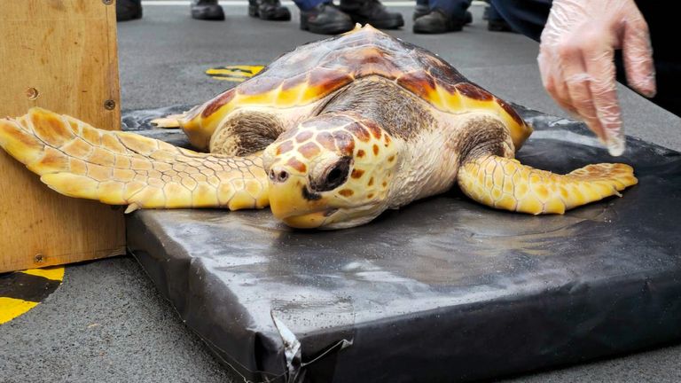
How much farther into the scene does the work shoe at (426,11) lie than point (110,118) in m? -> Depth difference is 2.35 metres.
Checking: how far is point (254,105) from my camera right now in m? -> It's roughly 1.69 metres from the lens.
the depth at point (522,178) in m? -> 1.58 metres or so.
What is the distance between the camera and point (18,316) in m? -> Approximately 1.41 metres.
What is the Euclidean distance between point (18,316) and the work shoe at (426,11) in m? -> It's about 2.72 metres.
